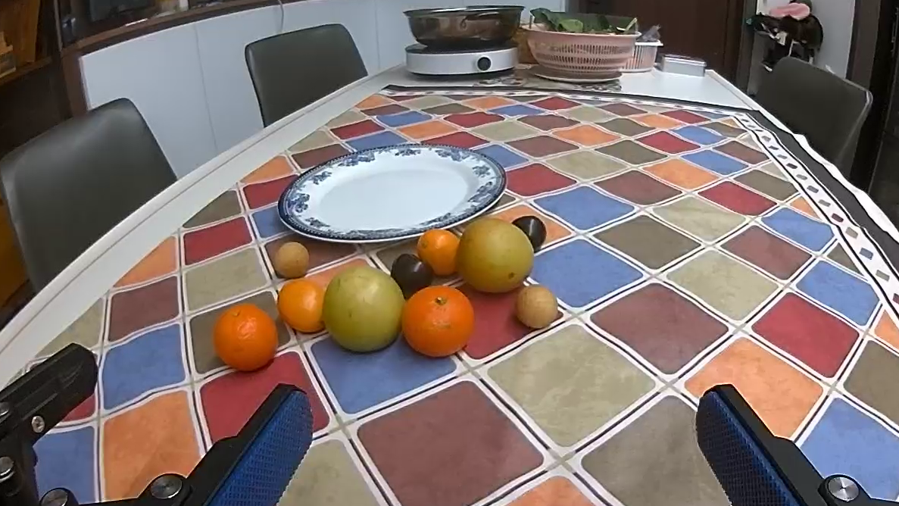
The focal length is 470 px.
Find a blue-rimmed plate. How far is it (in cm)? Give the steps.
Pixel: (407, 190)
Opposite edges: (278, 213), (505, 174)
Size in the image = √((505 − 278)² + (213 − 174)²) = 230 px
True size ≈ 21.4 cm
Distance from the camera = focal length × true size ÷ size in the image = 470 × 21.4 ÷ 230 = 43.7 cm
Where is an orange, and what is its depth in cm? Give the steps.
Pixel: (436, 320)
Opposite edges: (401, 321), (473, 321)
Size in the image = 473 − 401 = 72 px
True size ≈ 3.9 cm
Distance from the camera = focal length × true size ÷ size in the image = 470 × 3.9 ÷ 72 = 25.5 cm
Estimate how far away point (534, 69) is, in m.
0.940
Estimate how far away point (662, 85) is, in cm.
92.2
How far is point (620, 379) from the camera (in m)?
0.240
